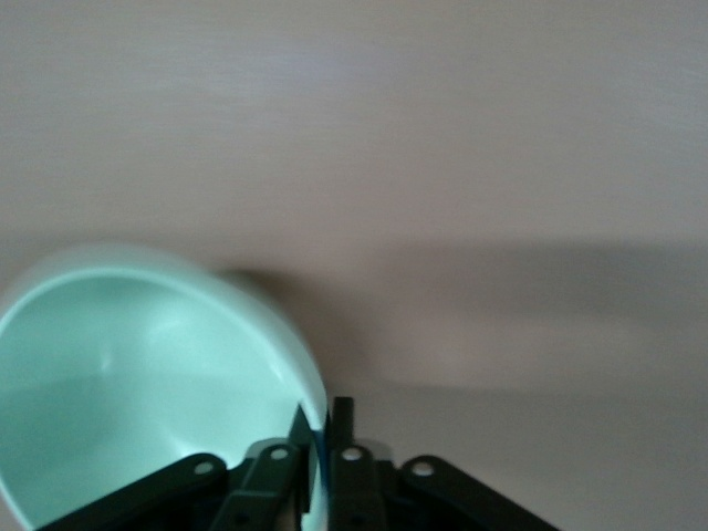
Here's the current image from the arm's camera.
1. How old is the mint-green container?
I can't tell its age from a photo.
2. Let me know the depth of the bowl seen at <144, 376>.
about 18.6 centimetres
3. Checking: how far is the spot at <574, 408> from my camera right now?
about 17.8 centimetres
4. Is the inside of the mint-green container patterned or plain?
It looks plain and smooth, with a slight sheen.
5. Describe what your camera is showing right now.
A black gripper is closed around the rim of a pale mint-green, rounded container, with a plain greyish surface behind it.
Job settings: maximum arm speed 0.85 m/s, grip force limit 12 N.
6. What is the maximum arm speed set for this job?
0.85 m/s
